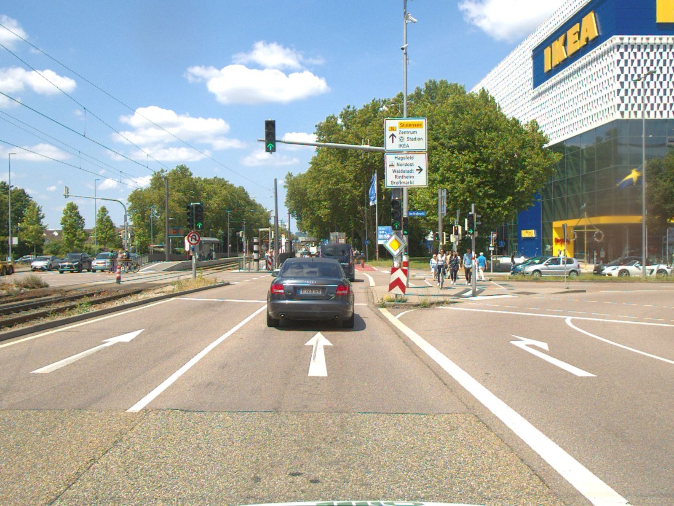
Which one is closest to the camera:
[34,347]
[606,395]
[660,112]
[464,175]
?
[606,395]

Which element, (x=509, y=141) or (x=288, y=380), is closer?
(x=288, y=380)

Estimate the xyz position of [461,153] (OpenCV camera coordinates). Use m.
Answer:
(11.95, -9.12, 65.48)

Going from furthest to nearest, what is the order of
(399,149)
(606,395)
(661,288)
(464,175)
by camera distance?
1. (464,175)
2. (661,288)
3. (399,149)
4. (606,395)

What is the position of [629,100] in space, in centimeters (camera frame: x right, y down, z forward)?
(3197, -1592, 7436)

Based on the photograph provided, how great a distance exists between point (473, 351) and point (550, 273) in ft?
110

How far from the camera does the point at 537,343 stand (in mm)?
12066

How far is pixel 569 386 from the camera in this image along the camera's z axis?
7988 mm

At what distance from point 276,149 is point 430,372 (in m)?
17.5

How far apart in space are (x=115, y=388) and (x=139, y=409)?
1.23 meters

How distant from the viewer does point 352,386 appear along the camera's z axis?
25.9ft

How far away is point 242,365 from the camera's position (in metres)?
9.27

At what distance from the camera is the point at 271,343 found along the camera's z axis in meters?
11.7

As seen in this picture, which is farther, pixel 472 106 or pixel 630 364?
pixel 472 106

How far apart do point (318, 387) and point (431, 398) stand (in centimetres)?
131

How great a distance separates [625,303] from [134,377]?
21087 mm

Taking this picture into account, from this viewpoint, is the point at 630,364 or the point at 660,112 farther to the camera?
the point at 660,112

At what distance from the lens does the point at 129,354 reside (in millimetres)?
10057

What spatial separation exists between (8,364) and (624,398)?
25.6ft

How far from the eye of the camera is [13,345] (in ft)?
35.8

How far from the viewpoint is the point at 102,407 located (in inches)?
261

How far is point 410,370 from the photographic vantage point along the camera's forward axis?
30.0 feet

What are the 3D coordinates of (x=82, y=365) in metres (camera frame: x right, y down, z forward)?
(-3.34, 1.40, 8.91)
